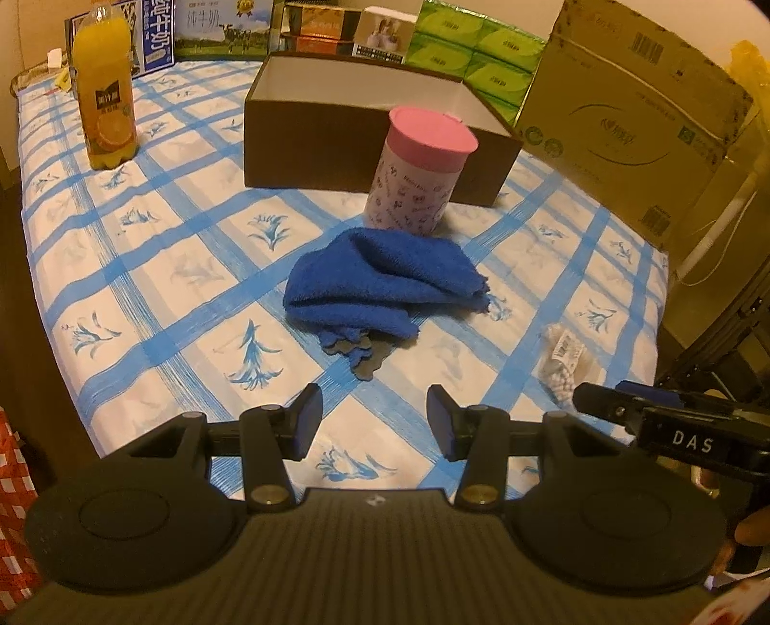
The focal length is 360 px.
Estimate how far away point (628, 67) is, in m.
0.405
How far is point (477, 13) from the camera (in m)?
0.515
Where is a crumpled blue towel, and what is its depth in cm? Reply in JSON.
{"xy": [386, 284], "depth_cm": 30.7}
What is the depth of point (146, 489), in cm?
5.1
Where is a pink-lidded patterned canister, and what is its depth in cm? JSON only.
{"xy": [419, 178], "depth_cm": 32.5}
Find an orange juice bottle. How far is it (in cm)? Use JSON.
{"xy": [102, 97], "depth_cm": 30.8}
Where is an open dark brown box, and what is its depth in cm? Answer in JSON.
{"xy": [345, 140], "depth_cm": 37.3}
